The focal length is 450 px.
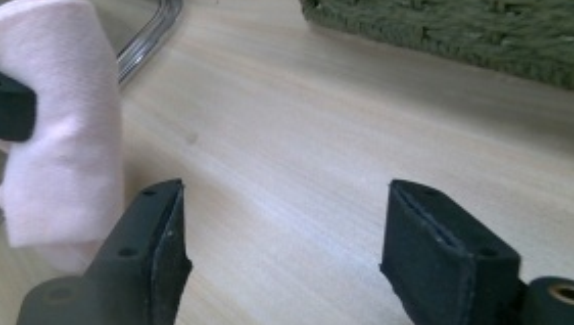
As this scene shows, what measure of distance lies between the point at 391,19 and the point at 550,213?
9.0cm

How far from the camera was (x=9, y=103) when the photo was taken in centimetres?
13.5

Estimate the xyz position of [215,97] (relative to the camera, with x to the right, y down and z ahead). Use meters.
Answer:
(-0.034, -0.031, 0.209)

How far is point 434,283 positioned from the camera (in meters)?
0.080

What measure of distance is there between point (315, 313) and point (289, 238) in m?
0.029

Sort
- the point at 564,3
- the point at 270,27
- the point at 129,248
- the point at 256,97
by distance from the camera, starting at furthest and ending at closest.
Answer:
the point at 270,27
the point at 256,97
the point at 564,3
the point at 129,248

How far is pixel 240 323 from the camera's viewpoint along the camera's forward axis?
145 mm

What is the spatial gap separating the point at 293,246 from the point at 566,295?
95 mm

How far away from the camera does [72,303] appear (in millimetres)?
61

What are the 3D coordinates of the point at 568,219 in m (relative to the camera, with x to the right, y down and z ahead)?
(0.079, 0.016, 0.131)

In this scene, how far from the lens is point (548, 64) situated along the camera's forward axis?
14.9 cm

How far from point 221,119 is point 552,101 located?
124 mm

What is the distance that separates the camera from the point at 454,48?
0.168 metres

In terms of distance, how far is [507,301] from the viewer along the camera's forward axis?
7.1cm

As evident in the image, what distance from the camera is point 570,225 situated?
5.11 inches

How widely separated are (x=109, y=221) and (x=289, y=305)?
2.70 inches

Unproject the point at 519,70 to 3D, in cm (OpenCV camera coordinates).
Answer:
(7.8, -3.1, 15.8)

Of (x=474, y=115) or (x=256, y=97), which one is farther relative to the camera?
(x=256, y=97)

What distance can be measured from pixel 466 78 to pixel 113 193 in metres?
0.133

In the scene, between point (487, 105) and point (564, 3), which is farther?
point (487, 105)

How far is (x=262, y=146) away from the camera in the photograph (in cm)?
18.3

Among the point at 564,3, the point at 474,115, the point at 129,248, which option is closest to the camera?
the point at 129,248

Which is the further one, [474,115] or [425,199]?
[474,115]
